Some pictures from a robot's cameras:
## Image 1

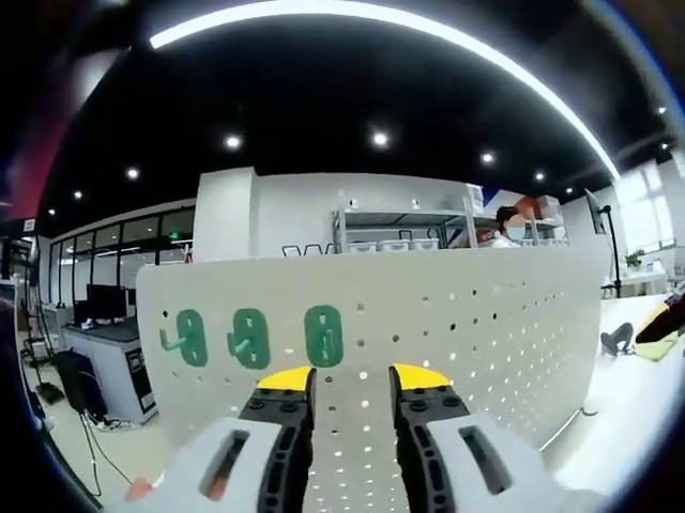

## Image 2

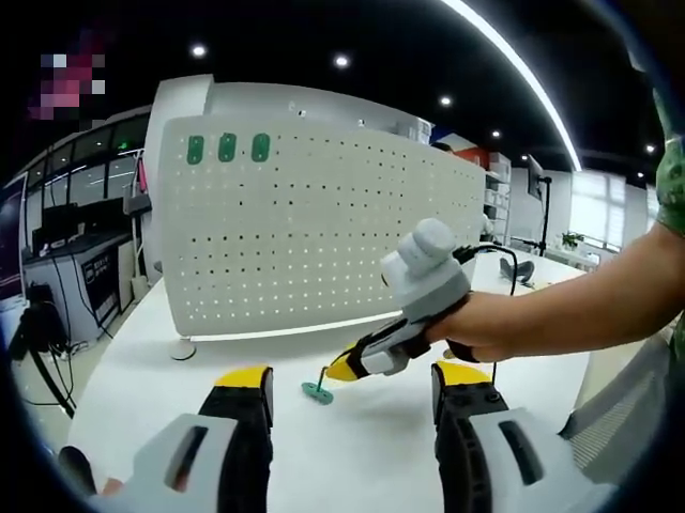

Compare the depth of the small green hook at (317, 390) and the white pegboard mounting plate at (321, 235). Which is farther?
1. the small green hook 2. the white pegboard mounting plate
2. the white pegboard mounting plate

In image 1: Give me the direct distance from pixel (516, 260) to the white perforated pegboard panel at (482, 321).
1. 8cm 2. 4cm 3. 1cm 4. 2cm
1. 8cm

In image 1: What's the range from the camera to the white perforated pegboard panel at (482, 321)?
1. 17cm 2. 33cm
1. 17cm

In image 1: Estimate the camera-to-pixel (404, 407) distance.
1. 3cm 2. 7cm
2. 7cm

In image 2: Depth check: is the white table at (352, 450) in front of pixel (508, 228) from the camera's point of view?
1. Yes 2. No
1. Yes

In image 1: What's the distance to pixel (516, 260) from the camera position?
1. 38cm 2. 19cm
2. 19cm

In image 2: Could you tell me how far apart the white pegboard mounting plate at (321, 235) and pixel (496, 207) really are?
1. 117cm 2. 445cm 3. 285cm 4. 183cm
2. 445cm

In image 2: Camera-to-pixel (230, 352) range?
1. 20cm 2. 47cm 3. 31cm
3. 31cm

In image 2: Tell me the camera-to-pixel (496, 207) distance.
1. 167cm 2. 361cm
2. 361cm

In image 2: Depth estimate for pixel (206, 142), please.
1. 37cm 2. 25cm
2. 25cm

